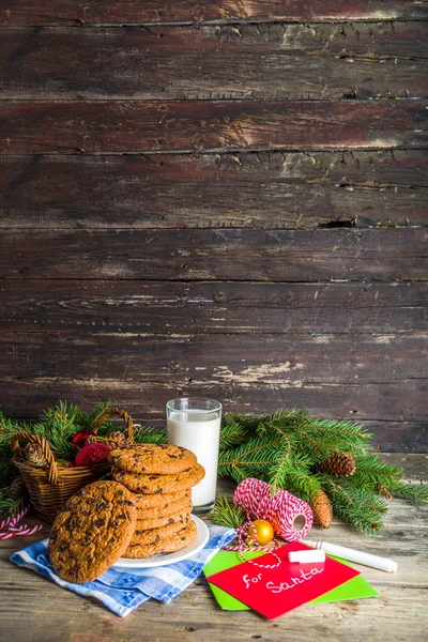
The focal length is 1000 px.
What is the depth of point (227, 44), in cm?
166.2
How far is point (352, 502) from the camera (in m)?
1.321
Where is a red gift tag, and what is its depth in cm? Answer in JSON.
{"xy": [281, 581], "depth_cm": 111.3}
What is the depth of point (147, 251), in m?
1.707
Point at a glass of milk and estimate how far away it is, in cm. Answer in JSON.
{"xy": [198, 440], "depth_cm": 130.4}
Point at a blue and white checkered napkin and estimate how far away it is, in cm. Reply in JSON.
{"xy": [133, 582], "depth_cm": 108.7}
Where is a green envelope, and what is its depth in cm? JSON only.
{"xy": [330, 596], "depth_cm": 108.1}
